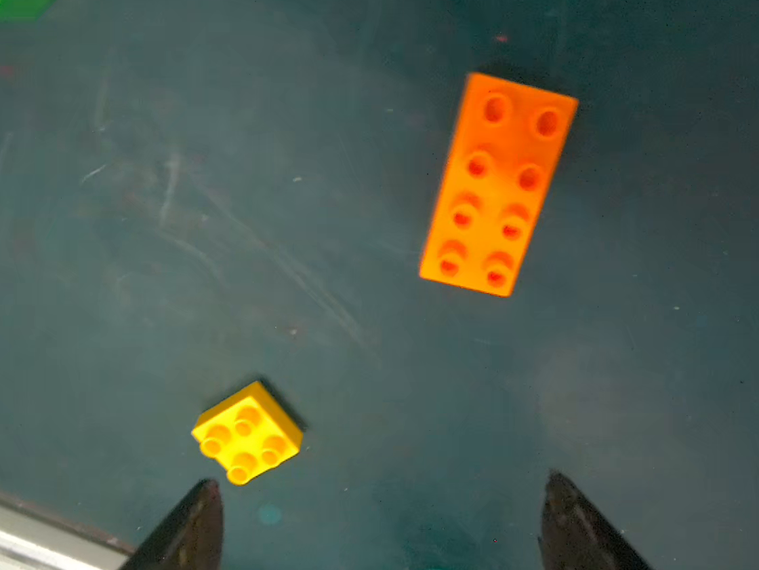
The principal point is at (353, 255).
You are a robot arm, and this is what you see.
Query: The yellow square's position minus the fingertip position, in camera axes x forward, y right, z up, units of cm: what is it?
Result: (8.9, -4.8, -1.8)
